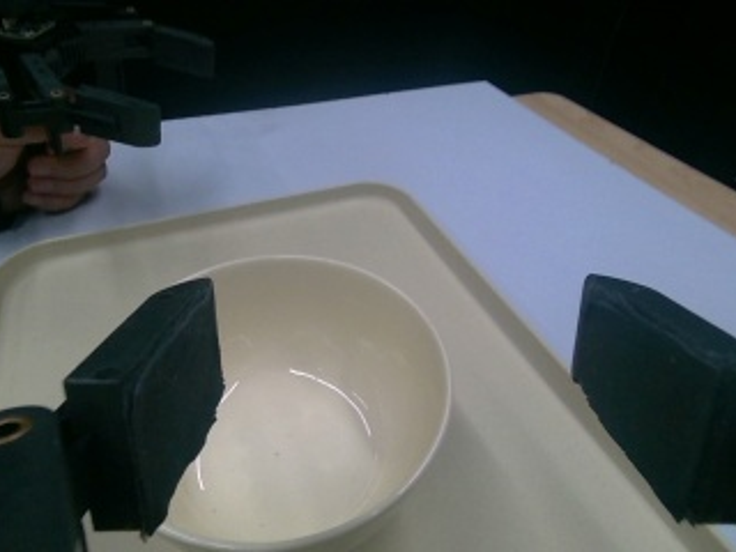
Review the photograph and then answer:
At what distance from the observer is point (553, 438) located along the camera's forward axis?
0.225m

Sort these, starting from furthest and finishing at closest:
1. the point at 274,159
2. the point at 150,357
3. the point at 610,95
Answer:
the point at 610,95, the point at 274,159, the point at 150,357

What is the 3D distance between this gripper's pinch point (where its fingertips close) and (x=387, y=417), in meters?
0.124

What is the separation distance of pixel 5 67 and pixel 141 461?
0.283 m

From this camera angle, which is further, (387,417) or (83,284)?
(83,284)

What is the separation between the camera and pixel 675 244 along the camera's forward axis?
349 millimetres

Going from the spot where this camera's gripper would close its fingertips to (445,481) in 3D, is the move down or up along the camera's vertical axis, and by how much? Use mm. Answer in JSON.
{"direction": "down", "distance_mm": 79}

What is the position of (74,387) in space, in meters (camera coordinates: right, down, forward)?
(-0.036, 0.014, 0.061)

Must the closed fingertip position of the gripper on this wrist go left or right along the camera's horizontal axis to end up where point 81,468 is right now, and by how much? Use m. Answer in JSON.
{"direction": "left", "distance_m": 0.041}

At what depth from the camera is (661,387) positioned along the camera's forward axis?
0.075m

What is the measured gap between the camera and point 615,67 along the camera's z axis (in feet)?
4.289

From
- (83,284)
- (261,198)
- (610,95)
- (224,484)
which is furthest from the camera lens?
(610,95)

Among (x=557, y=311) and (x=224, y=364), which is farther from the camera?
(x=557, y=311)

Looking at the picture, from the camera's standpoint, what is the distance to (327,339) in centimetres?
24.1

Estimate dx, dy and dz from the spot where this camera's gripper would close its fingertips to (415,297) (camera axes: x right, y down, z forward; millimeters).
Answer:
(22, 6, 181)

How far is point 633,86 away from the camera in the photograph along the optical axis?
1.329 meters

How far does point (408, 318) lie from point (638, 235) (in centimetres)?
23.0

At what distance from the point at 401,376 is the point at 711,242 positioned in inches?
10.60

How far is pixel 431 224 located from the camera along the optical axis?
0.332m

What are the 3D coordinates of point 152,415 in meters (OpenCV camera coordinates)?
(-0.029, 0.019, 0.067)

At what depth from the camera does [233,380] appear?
24.3 cm

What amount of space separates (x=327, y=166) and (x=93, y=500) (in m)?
0.375

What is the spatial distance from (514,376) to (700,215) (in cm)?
27.4

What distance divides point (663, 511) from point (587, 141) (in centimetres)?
40.3

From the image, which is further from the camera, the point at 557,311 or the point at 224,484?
the point at 557,311

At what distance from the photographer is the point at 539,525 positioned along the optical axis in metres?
0.196

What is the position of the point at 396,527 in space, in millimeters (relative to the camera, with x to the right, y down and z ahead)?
(11, 98, 194)
